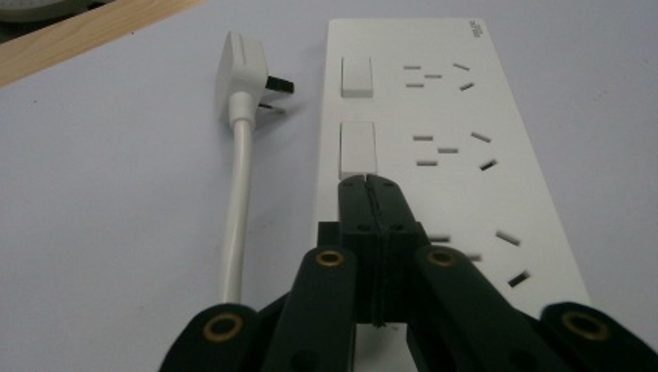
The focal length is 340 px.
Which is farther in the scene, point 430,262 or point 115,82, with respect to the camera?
point 115,82

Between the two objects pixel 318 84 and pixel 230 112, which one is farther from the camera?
pixel 318 84

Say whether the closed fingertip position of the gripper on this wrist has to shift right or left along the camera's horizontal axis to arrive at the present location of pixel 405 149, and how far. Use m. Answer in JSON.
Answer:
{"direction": "right", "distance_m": 0.021}

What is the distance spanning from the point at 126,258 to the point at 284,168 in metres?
0.077

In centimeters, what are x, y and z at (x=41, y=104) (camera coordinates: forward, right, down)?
(18.9, -16.3, -4.6)

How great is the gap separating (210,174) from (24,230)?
0.270 ft

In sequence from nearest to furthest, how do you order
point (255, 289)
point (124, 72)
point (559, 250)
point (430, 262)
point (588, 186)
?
1. point (430, 262)
2. point (559, 250)
3. point (255, 289)
4. point (588, 186)
5. point (124, 72)

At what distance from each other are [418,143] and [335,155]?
33 mm

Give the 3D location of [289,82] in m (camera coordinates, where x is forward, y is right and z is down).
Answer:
(0.168, -0.020, -0.052)

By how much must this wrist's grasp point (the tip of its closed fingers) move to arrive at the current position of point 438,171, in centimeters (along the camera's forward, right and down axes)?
(1.4, 3.2, -1.3)

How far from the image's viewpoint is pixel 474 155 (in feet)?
0.429

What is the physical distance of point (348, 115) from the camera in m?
0.144

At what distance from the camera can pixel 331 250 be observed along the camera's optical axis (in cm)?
7.3

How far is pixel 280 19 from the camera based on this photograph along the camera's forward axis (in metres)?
0.228

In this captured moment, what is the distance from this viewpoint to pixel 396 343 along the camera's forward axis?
0.082 m

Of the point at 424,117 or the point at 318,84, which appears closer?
the point at 424,117

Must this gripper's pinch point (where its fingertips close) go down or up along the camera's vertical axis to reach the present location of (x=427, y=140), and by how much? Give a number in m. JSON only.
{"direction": "up", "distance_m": 0.026}

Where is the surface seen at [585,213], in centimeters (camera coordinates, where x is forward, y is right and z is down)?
(14.4, 11.0, 1.2)

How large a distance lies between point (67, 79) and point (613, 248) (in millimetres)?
293

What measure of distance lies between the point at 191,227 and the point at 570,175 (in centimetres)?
17.2

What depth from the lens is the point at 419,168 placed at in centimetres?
12.8

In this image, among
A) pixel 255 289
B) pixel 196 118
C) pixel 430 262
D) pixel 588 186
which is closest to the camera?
pixel 430 262

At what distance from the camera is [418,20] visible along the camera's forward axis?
0.180m

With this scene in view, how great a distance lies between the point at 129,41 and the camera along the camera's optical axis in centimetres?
22.0

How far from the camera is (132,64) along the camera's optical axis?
20.6 centimetres

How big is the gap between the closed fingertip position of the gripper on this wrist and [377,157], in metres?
0.028

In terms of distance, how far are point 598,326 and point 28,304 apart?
0.179 m
